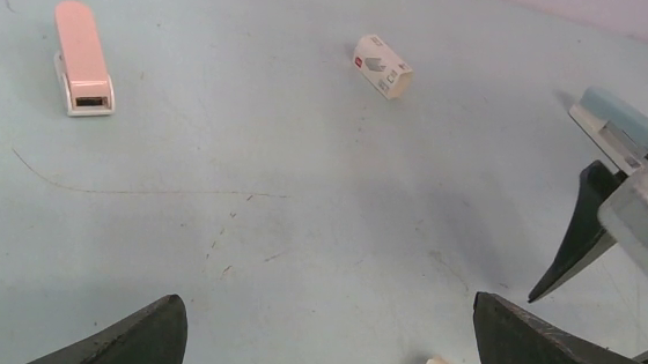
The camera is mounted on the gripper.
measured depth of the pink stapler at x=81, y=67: 29.8 cm
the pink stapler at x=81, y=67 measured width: 2.9 cm
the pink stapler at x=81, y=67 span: 6.9 cm
